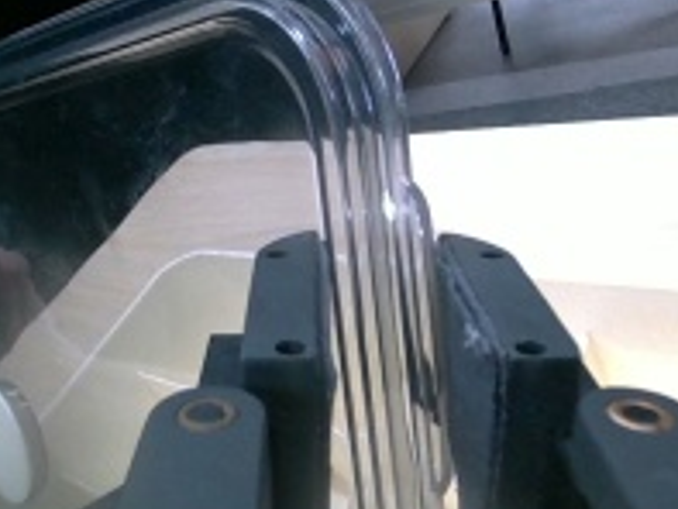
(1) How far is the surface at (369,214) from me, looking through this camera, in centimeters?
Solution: 10.9 cm
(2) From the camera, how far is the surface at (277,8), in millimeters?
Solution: 118 mm
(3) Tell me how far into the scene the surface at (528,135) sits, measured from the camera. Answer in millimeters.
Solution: 468 mm
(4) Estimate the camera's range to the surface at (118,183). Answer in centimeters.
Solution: 19.3 cm
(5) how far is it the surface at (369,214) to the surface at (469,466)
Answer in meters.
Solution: 0.039 m
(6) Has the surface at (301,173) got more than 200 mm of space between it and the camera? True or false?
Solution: False
